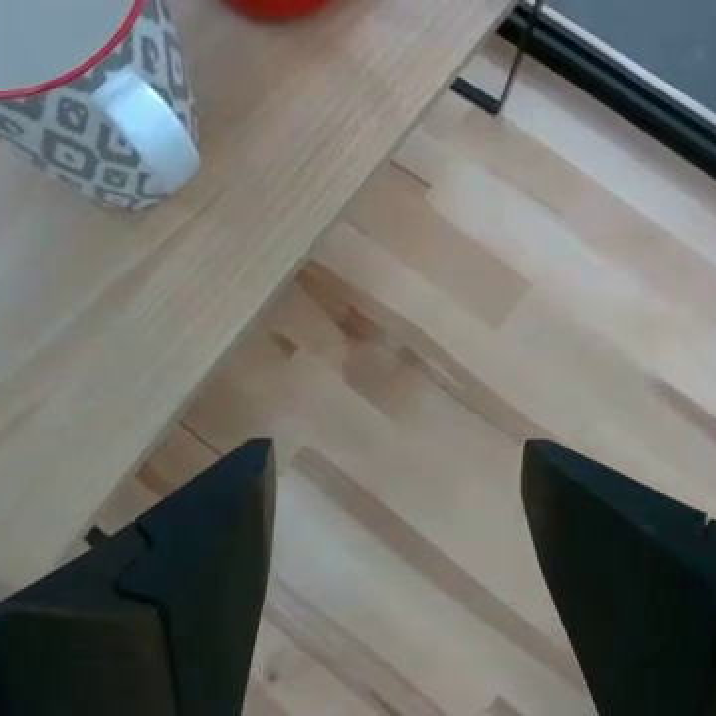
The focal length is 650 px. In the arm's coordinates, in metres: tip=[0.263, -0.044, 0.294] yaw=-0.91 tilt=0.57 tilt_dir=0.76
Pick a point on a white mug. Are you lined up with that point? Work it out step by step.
White mug: at (64, 68)
Going straight down, the gripper lands at: (405, 491)
Error right in the picture ≈ -0.101 m
Error up in the picture ≈ 0.121 m
Picture right, in the arm's axes = (cos(yaw), sin(yaw)) = (cos(-0.91), sin(-0.91)) = (0.614, -0.790)
Picture up, in the arm's axes = (-sin(yaw), cos(yaw)) = (0.790, 0.614)
Move = error right × picture right + error up × picture up = -0.101 × (0.614, -0.790) + 0.121 × (0.790, 0.614) = (0.034, 0.154) m
New position = tip + move = (0.263, -0.044) + (0.034, 0.154) = (0.297, 0.110) m
Distance to move = √(0.034² + 0.154²) = 0.158 m
Lined up (within 0.02 m)? 0.158 ≥ 0.02, so no
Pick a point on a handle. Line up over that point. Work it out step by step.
Handle: at (144, 118)
Going straight down, the gripper lands at: (405, 491)
Error right in the picture ≈ -0.082 m
Error up in the picture ≈ 0.112 m
Picture right, in the arm's axes = (cos(yaw), sin(yaw)) = (cos(-0.91), sin(-0.91)) = (0.614, -0.790)
Picture up, in the arm's axes = (-sin(yaw), cos(yaw)) = (0.790, 0.614)
Move = error right × picture right + error up × picture up = -0.082 × (0.614, -0.790) + 0.112 × (0.790, 0.614) = (0.038, 0.134) m
New position = tip + move = (0.263, -0.044) + (0.038, 0.134) = (0.301, 0.090) m
Distance to move = √(0.038² + 0.134²) = 0.139 m
Already lined up (within 0.02 m)? 0.139 ≥ 0.02, so no
